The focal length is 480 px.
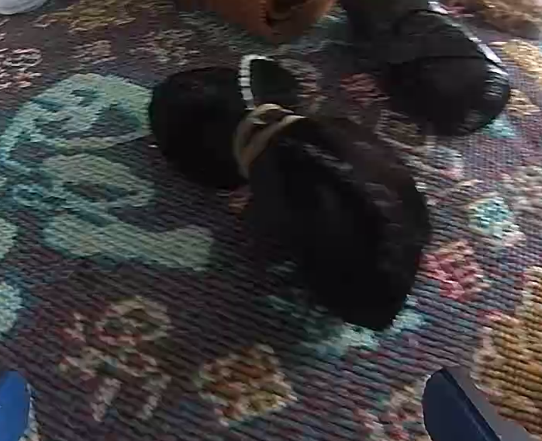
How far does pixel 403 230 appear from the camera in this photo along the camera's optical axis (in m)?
0.120

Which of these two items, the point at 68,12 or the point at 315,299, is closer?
the point at 315,299

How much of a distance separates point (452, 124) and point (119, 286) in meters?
0.154

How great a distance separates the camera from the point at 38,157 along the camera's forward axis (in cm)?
17.5

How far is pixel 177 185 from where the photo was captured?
173mm

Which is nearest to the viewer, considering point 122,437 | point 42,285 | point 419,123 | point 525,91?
point 122,437

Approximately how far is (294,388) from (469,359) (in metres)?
0.059

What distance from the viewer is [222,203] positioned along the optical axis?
17.0 cm

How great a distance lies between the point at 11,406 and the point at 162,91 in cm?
11.6

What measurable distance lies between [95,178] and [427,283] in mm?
126

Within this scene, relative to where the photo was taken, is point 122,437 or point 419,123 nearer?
point 122,437

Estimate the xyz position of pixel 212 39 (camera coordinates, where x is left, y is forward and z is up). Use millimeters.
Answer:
(29, 236, 95)

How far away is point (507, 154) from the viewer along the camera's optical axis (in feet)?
0.668

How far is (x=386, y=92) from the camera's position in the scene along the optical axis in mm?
220

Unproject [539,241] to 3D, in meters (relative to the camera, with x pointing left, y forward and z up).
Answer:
(-0.110, 0.173, -0.008)

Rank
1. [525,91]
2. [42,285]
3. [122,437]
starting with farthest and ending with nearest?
[525,91], [42,285], [122,437]

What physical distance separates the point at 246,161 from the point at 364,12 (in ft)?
0.421

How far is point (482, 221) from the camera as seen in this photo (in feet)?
0.574

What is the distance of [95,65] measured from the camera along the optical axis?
21.5cm

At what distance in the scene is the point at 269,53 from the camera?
23.0cm

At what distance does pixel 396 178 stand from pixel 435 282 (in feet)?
0.150

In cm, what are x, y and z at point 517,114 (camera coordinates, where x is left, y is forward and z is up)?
(-13.2, 22.7, 5.6)

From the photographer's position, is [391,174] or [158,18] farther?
[158,18]
